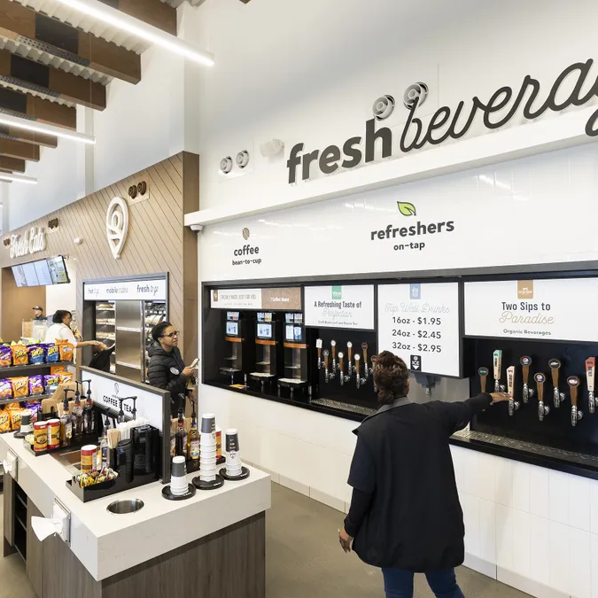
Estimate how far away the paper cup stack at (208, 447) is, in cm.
229.1
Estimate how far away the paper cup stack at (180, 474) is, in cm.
218.8
